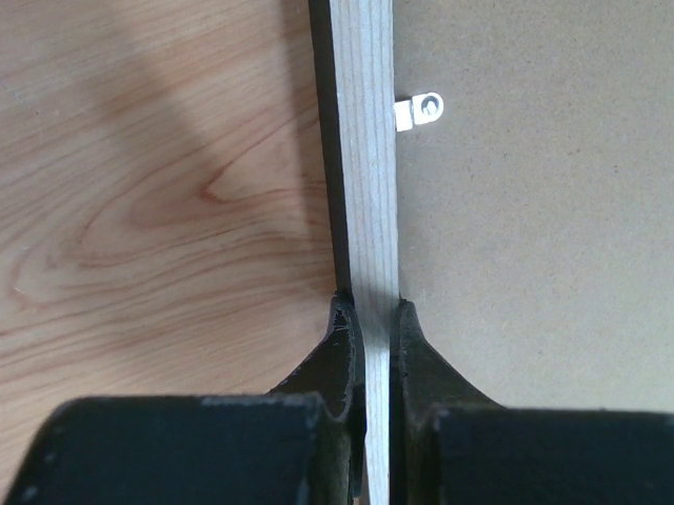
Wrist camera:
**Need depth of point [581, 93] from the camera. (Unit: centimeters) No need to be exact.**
14 cm.

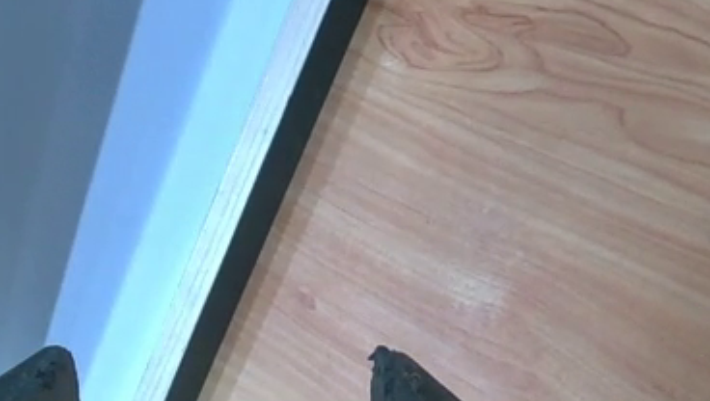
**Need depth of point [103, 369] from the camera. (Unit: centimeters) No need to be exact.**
35 cm.

